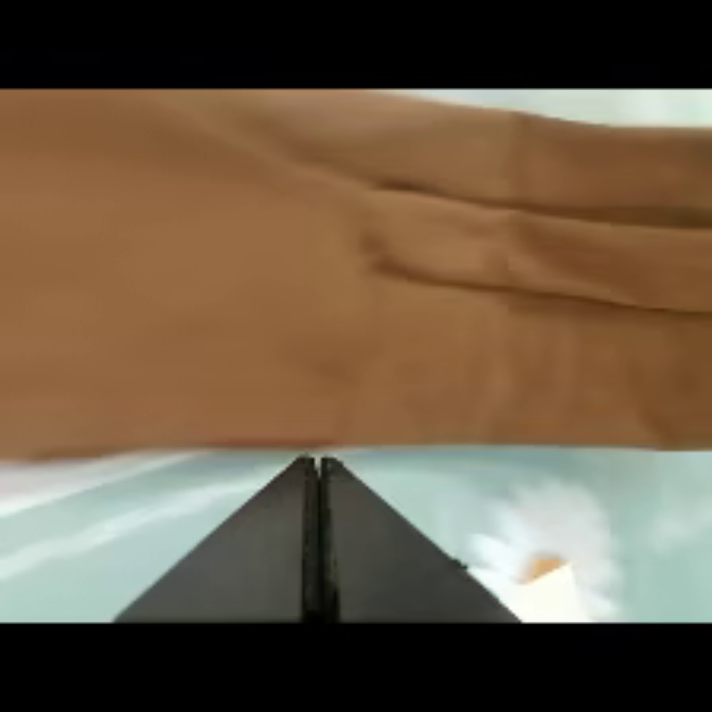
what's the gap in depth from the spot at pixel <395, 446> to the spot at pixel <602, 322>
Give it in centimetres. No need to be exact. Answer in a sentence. I'd say 7 centimeters.
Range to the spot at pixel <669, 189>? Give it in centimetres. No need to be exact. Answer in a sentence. I'd say 46 centimeters.
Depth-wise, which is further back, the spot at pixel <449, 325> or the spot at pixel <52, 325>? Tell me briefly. Probably the spot at pixel <449, 325>.
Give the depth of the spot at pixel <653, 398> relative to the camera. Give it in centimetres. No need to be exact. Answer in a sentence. That's 45 centimeters.
